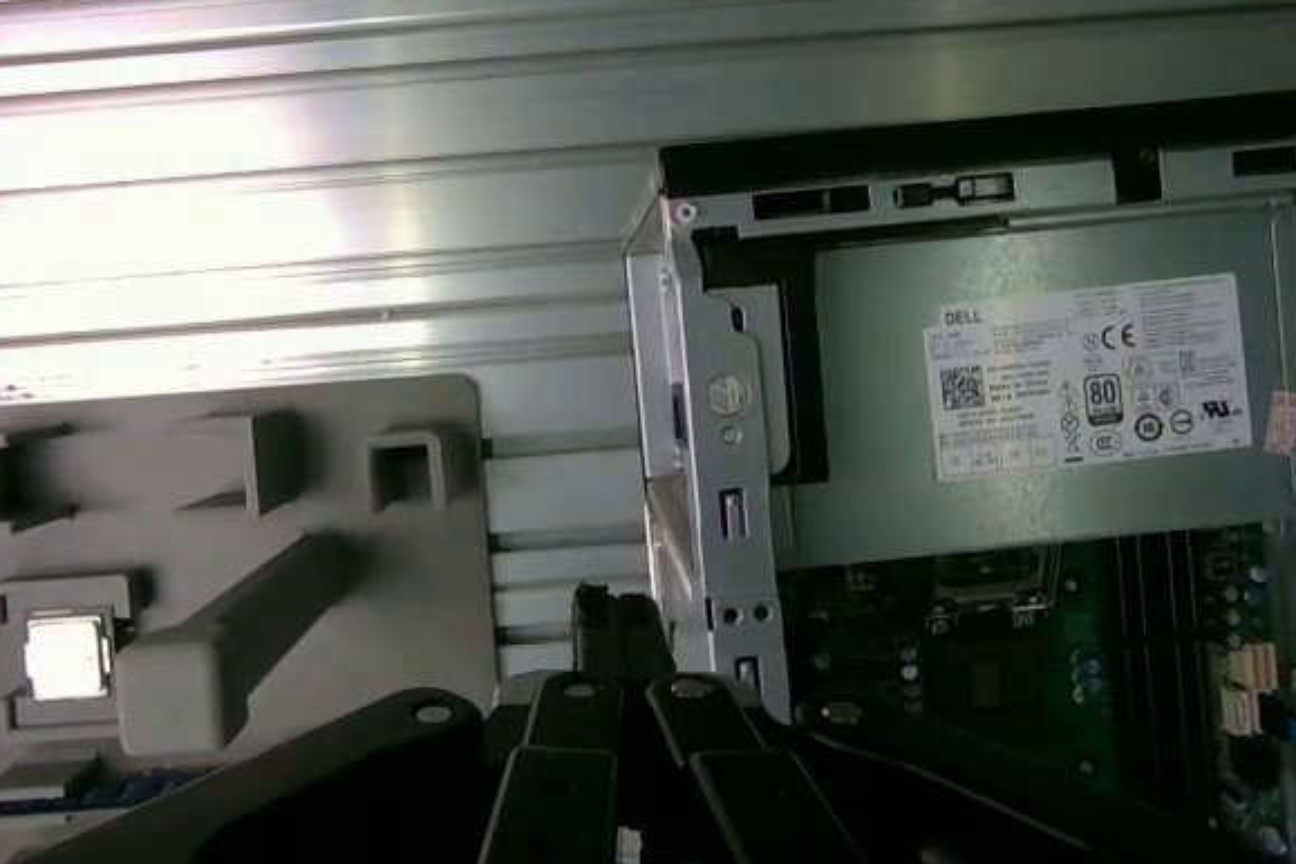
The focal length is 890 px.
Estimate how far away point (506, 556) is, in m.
0.371
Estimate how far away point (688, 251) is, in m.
0.201
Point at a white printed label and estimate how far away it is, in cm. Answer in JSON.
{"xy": [1106, 374], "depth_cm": 21.3}
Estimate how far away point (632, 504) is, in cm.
37.0
